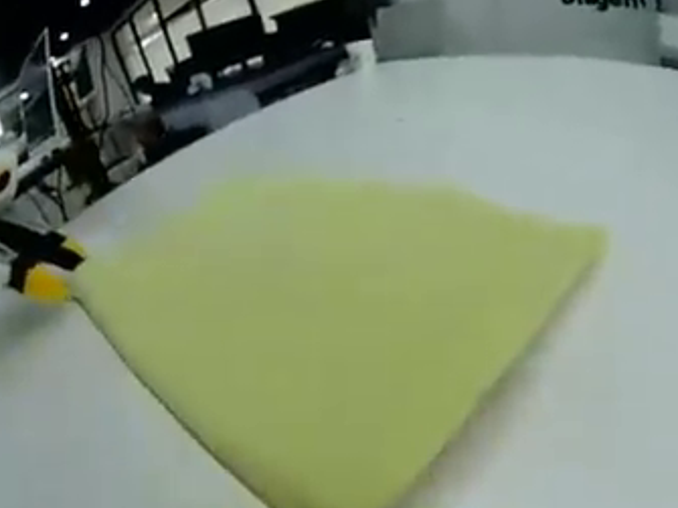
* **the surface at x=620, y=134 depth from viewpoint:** 349 millimeters
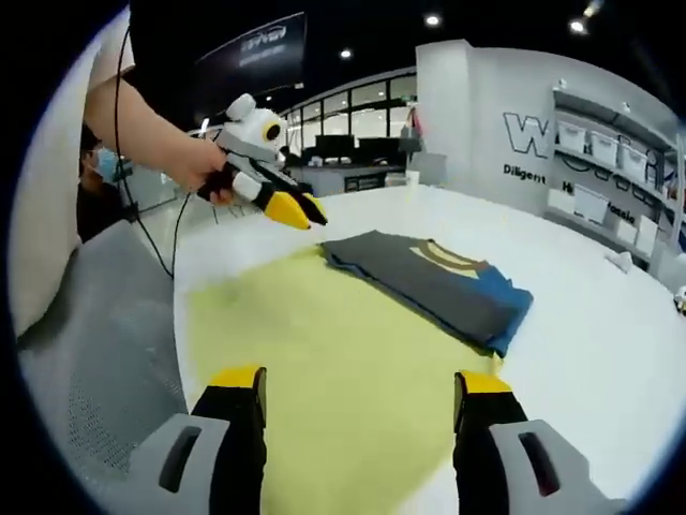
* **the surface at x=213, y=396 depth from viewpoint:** 70 millimeters
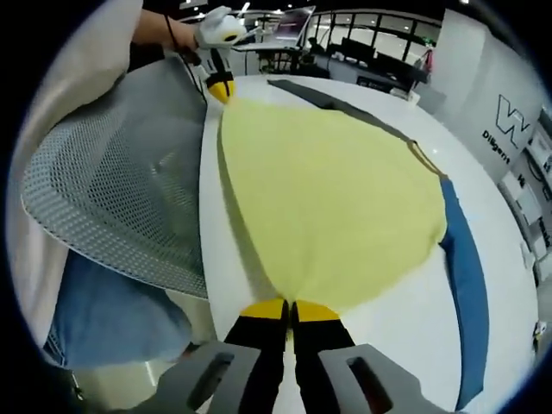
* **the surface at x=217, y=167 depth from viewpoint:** 225 millimeters
